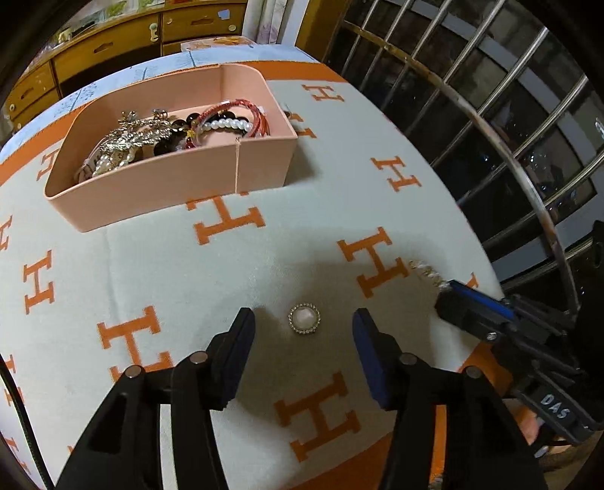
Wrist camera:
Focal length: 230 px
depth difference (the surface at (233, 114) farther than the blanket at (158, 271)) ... 1.9 inches
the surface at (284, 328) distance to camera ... 5.1 inches
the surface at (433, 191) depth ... 8.6 inches
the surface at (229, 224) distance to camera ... 5.8 inches
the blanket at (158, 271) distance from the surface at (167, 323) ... 1.3 inches
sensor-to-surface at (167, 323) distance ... 4.5 inches
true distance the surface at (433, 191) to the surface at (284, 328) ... 8.4 inches
